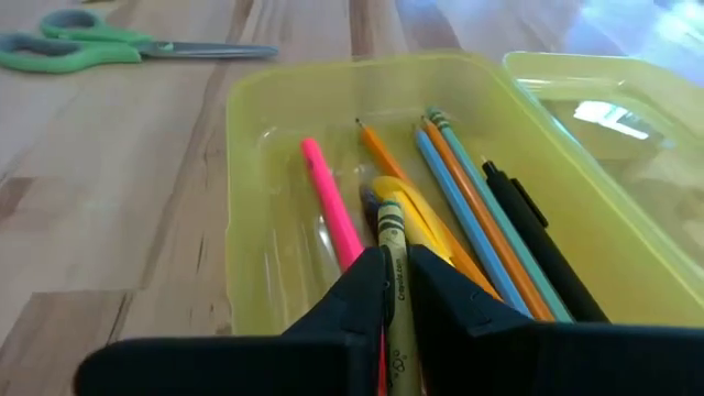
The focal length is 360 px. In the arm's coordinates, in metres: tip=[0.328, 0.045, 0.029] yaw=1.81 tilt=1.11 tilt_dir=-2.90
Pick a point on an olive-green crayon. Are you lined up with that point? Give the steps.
Olive-green crayon: pixel (393, 260)
Where the gripper would land, going straight down: (386, 314)
Error right in the image ≈ 0.000 m
Error up in the image ≈ -0.005 m (as if seen from straight overhead; perspective puts the point's pixel above the landing spot)
Image right, in the arm's axes = (cos(yaw), sin(yaw)) = (cos(1.81), sin(1.81)) = (-0.237, 0.972)
Image up, in the arm's axes = (-sin(yaw), cos(yaw)) = (-0.972, -0.237)
Move = error right · image right + error up · image up = 0.000 · (-0.237, 0.972) + (-0.005) · (-0.972, -0.237) = (0.005, 0.001) m
Target = tip + move = (0.328, 0.045) + (0.005, 0.001) = (0.333, 0.046) m
Length of the move = √(0.005² + 0.001²) = 0.005 m
Lined up (within 0.02 m)? 0.005 < 0.02, so yes
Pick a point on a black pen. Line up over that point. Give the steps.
Black pen: pixel (538, 249)
Where the gripper would land, going straight down: (386, 314)
Error right in the image ≈ 0.066 m
Error up in the image ≈ 0.026 m
Image right, in the arm's axes = (cos(yaw), sin(yaw)) = (cos(1.81), sin(1.81)) = (-0.237, 0.972)
Image up, in the arm's axes = (-sin(yaw), cos(yaw)) = (-0.972, -0.237)
Move = error right · image right + error up · image up = 0.066 · (-0.237, 0.972) + 0.026 · (-0.972, -0.237) = (-0.041, 0.058) m
Target = tip + move = (0.328, 0.045) + (-0.041, 0.058) = (0.287, 0.103) m
Length of the move = √((-0.041)² + 0.058²) = 0.071 m
Lined up before moving (within 0.02 m)? 0.071 ≥ 0.02, so no
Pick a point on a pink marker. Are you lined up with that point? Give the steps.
Pink marker: pixel (330, 213)
Where the gripper would land, going straight down: (386, 314)
Error right in the image ≈ -0.023 m
Error up in the image ≈ 0.041 m
Image right, in the arm's axes = (cos(yaw), sin(yaw)) = (cos(1.81), sin(1.81)) = (-0.237, 0.972)
Image up, in the arm's axes = (-sin(yaw), cos(yaw)) = (-0.972, -0.237)
Move = error right · image right + error up · image up = -0.023 · (-0.237, 0.972) + 0.041 · (-0.972, -0.237) = (-0.034, -0.032) m
Target = tip + move = (0.328, 0.045) + (-0.034, -0.032) = (0.294, 0.013) m
Length of the move = √((-0.034)² + (-0.032)²) = 0.047 m
Lined up (within 0.02 m)? 0.047 ≥ 0.02, so no
